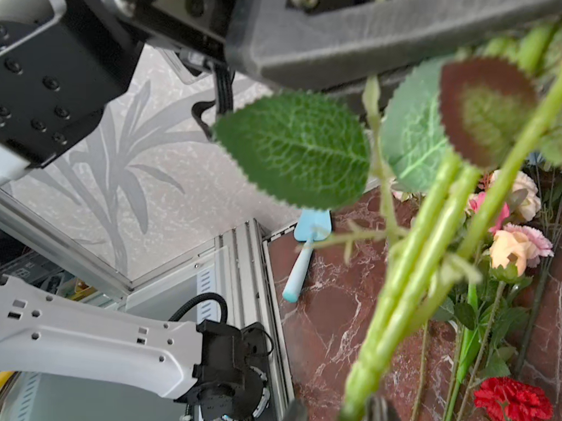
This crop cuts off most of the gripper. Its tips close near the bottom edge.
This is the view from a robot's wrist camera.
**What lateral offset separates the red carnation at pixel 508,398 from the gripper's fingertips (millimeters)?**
Right: 174 mm

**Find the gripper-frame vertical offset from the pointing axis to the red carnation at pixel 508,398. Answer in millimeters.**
Down: 248 mm

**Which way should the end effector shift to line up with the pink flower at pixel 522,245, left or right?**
Right

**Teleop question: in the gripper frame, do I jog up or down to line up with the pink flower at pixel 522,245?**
Down

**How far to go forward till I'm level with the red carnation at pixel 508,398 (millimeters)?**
About 194 mm

